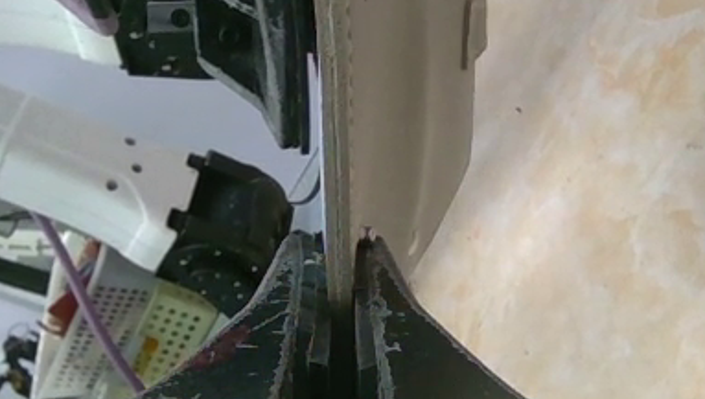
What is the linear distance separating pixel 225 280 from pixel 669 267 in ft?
0.908

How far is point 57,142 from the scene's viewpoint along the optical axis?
469mm

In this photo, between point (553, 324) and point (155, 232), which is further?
point (155, 232)

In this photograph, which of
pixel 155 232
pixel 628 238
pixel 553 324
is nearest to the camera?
pixel 628 238

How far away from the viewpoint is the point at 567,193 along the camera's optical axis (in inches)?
15.59

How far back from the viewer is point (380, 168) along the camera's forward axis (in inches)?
5.66

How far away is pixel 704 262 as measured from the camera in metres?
0.295

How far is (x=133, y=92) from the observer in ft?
2.666

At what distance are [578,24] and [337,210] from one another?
36.4 cm

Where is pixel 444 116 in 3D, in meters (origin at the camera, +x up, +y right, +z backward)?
(0.020, 0.022, -0.189)

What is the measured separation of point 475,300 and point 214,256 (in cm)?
16.1

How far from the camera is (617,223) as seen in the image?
0.350m

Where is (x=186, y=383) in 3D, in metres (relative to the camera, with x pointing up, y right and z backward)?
(-0.018, -0.016, -0.081)

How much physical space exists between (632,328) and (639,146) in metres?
0.086

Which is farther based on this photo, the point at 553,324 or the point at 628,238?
the point at 553,324

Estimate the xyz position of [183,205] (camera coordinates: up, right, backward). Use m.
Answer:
(-0.003, -0.103, -0.490)

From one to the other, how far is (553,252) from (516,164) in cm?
8.0

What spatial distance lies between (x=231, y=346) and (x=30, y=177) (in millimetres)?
411

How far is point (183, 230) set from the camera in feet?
1.590

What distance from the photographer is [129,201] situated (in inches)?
18.77

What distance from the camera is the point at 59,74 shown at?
0.797 meters

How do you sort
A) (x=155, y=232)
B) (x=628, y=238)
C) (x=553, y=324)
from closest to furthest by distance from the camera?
(x=628, y=238) < (x=553, y=324) < (x=155, y=232)
